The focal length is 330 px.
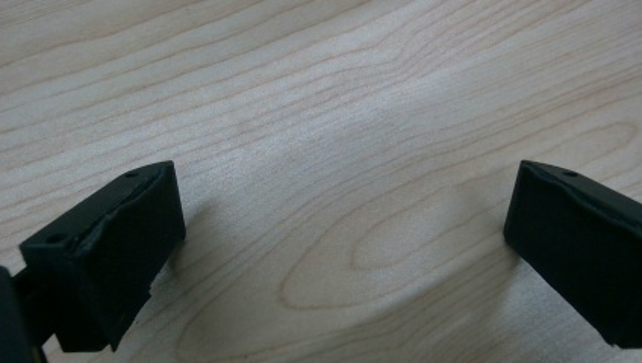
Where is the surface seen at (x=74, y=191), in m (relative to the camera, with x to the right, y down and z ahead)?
(-0.073, 0.003, 0.097)

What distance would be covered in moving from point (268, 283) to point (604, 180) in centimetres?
10.8

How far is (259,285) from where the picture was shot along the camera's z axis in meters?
0.09

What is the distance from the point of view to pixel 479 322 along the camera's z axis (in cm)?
8.7

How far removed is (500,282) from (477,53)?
8.0cm

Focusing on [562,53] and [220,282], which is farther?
[562,53]

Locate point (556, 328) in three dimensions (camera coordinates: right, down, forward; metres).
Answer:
(0.063, 0.040, 0.087)

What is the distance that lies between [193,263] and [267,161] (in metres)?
0.04

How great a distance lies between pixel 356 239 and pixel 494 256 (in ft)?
0.13

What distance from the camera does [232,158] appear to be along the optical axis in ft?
0.33

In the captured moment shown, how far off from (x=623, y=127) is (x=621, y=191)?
24mm

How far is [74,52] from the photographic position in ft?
0.38

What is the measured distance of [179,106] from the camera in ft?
0.35

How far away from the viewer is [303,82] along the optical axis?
0.11 m

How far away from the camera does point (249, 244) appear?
93mm

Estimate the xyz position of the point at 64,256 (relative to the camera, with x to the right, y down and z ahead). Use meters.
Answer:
(-0.041, 0.012, 0.052)

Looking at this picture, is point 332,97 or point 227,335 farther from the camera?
point 332,97

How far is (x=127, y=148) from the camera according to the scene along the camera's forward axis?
10.2 centimetres

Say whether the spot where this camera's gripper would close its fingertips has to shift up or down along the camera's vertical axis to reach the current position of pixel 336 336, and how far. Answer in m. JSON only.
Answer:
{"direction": "down", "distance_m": 0.034}

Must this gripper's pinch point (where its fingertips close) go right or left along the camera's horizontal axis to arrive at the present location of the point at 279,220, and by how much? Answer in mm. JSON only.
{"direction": "left", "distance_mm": 22}

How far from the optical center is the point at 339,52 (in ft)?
0.38

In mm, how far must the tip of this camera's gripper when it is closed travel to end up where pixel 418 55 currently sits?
58

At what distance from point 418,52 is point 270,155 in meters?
0.07

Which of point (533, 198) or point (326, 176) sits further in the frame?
point (326, 176)

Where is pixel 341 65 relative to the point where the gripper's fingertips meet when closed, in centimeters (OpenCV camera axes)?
(-0.3, -4.7, 0.3)
